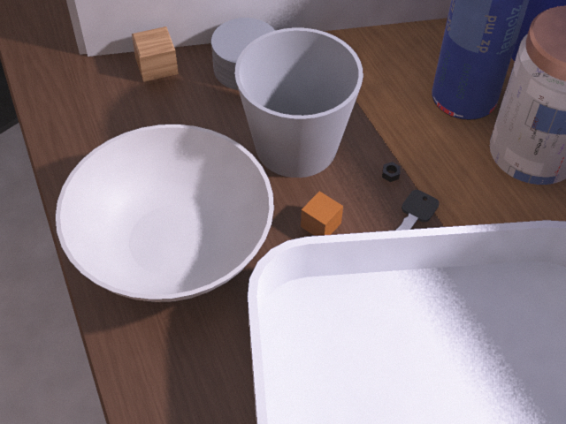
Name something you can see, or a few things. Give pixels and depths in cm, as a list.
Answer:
- key (417, 208): 62.6 cm
- block (155, 54): 68.3 cm

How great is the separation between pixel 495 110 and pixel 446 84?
0.184 feet

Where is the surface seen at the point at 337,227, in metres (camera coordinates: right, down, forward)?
(0.039, 0.011, 0.619)

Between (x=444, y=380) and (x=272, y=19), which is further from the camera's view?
(x=272, y=19)

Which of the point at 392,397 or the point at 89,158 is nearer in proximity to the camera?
the point at 392,397

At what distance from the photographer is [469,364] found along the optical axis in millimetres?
552

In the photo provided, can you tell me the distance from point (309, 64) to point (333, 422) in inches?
10.55

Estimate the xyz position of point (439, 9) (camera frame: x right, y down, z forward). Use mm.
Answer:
(137, -177, 743)

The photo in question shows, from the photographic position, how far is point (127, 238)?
60.7 cm

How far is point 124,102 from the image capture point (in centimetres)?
69.0

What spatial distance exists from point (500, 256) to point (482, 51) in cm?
15.0

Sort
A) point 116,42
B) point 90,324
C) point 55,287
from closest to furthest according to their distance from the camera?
point 90,324 → point 116,42 → point 55,287

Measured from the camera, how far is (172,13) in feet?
2.291

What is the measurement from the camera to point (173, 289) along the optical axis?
1.894 ft

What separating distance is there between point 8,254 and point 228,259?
1087 mm

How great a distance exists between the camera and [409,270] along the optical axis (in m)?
0.594

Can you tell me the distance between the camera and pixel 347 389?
54.1cm

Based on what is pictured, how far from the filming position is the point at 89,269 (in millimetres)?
558
